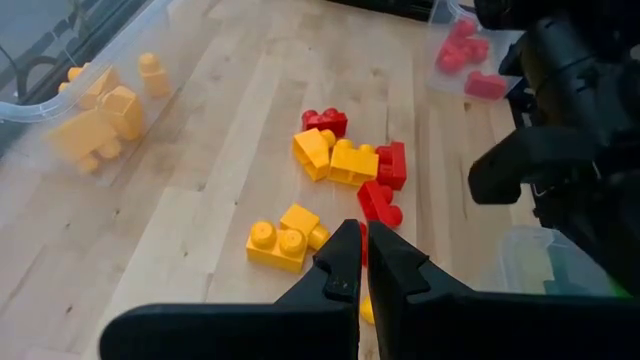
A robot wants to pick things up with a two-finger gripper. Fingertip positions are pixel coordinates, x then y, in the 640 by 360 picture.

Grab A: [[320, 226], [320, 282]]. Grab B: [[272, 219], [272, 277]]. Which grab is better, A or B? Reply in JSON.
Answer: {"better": "B", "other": "misses"}

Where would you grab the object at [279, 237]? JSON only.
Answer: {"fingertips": [[270, 268], [284, 227]]}

